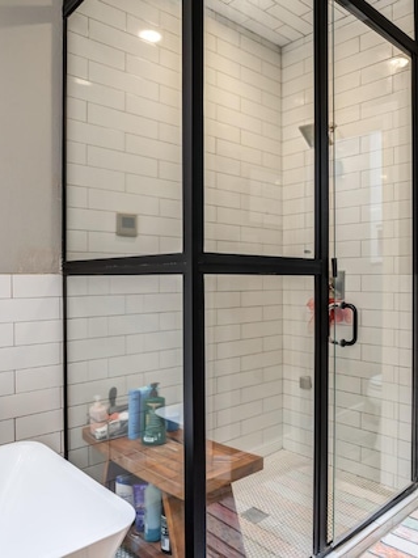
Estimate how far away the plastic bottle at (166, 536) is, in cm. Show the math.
Edge pixels: (164, 515), (166, 553)
Real size ≈ 12.4 cm
Size in the image = √((166 − 164)² + (553 − 515)²) = 38 px
Focal length ≈ 440 px
Distance from the camera = focal length × real size / size in the image = 440 × 12.4 / 38 = 143.6 cm
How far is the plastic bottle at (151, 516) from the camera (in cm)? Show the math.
Edge pixels: (153, 484), (152, 542)
Real size ≈ 18.8 cm
Size in the image = √((153 − 152)² + (542 − 484)²) = 58 px
Distance from the camera = focal length × real size / size in the image = 440 × 18.8 / 58 = 142.6 cm
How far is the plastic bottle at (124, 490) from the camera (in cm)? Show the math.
Edge pixels: (129, 476), (130, 504)
Real size ≈ 10.0 cm
Size in the image = √((130 − 129)² + (504 − 476)²) = 28 px
Distance from the camera = focal length × real size / size in the image = 440 × 10.0 / 28 = 157.1 cm
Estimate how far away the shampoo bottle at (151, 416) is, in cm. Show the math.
Edge pixels: (153, 382), (153, 445)
Real size ≈ 20.9 cm
Size in the image = 445 − 382 = 63 px
Distance from the camera = focal length × real size / size in the image = 440 × 20.9 / 63 = 146.0 cm
